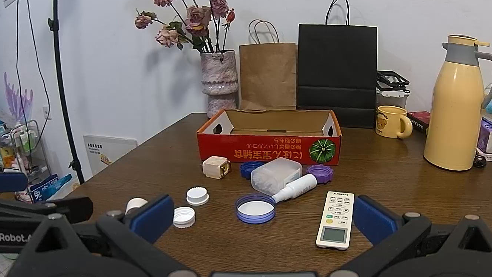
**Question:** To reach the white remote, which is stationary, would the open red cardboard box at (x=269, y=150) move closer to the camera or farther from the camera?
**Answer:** Closer

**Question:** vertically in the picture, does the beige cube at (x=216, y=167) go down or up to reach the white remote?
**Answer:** Down

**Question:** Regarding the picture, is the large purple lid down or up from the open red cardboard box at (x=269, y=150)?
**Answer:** Down

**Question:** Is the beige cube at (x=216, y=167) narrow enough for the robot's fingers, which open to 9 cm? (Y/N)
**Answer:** Y

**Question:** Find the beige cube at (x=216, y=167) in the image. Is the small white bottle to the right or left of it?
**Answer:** Right

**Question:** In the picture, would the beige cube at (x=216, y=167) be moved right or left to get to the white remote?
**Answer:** Right

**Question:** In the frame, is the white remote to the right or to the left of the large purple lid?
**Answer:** Right

